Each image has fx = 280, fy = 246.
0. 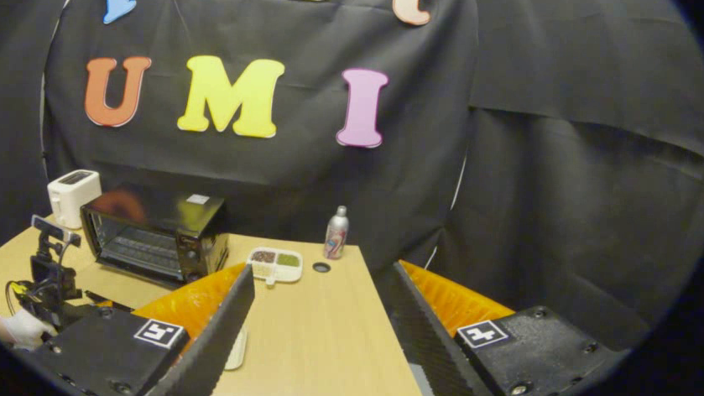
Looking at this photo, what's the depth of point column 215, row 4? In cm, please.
62.4 cm
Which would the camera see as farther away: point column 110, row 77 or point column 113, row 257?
Point column 110, row 77
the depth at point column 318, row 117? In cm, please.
82.8 cm
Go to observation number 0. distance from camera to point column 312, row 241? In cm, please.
96.2 cm
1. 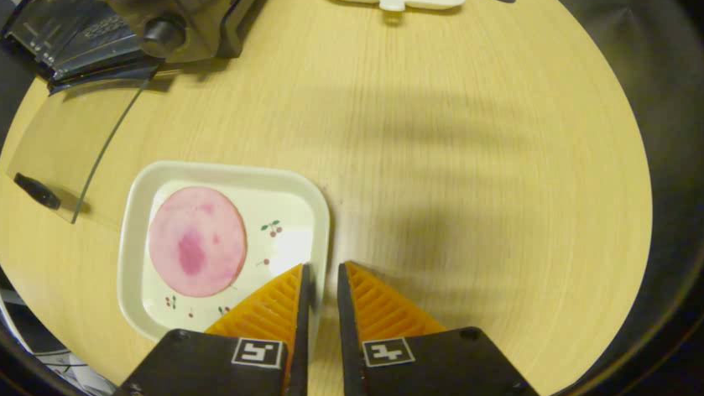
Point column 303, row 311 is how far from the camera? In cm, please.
10.3 cm
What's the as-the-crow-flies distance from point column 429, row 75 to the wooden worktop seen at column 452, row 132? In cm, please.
5.7 cm
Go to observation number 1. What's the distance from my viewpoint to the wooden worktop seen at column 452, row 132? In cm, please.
17.1 cm
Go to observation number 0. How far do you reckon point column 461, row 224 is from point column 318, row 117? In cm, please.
67.6 cm
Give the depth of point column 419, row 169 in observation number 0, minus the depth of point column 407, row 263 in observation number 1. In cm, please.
80.3 cm
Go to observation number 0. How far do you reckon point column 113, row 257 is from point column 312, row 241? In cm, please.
67.0 cm
